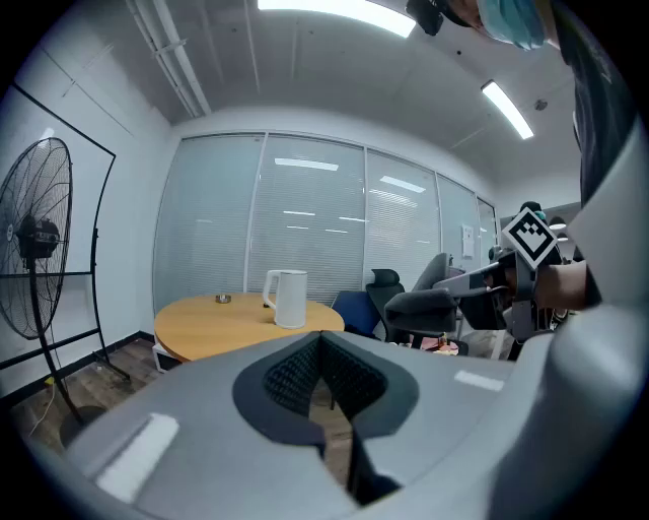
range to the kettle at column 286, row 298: 0.64 m
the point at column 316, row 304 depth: 1.12 m
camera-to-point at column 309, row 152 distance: 1.41 m
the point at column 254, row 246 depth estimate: 1.29 m
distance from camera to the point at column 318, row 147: 1.43 m
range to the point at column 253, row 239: 1.29 m
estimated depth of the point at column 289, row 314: 0.64 m
